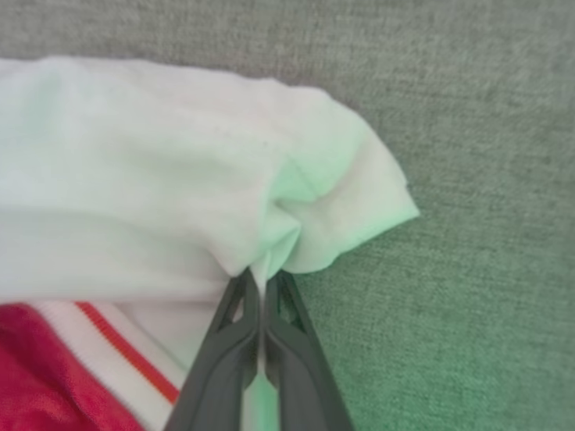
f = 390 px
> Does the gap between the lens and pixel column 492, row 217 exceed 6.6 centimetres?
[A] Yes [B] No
A
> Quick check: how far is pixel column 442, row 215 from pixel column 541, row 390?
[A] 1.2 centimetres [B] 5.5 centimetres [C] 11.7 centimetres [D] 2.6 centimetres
B
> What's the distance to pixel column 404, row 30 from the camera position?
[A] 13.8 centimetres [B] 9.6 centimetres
B
